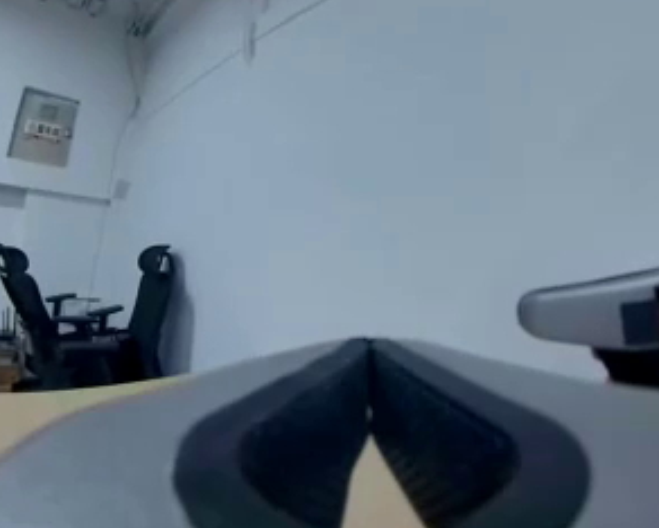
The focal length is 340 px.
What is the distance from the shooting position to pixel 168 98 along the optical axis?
2002 mm

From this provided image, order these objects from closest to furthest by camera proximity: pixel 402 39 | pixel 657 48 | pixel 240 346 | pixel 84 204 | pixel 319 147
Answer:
pixel 657 48
pixel 402 39
pixel 319 147
pixel 240 346
pixel 84 204

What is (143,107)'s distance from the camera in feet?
7.639

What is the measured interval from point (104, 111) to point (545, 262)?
10.184 ft

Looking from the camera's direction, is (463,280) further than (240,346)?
No

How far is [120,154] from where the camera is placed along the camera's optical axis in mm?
2466

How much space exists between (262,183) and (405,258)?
674 mm

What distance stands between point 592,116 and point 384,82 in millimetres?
579

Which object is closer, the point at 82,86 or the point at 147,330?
the point at 147,330

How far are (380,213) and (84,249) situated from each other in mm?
2536

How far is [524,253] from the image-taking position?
26.53 inches

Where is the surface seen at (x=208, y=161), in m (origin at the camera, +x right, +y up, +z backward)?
(-0.601, 0.484, -1.574)

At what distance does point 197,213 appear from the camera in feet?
5.336

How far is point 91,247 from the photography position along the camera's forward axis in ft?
8.019

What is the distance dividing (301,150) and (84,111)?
2298 millimetres

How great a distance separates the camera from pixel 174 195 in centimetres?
181.1

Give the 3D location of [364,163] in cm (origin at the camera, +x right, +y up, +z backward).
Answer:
(10.2, 29.0, -95.4)

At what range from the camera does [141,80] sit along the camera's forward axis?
247.3 cm

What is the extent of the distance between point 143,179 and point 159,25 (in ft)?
4.568

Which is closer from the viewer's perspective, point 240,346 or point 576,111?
point 576,111

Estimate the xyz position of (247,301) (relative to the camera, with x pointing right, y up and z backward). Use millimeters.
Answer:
(-317, -149, -1338)

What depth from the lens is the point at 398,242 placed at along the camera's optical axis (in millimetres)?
885

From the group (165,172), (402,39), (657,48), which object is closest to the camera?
(657,48)
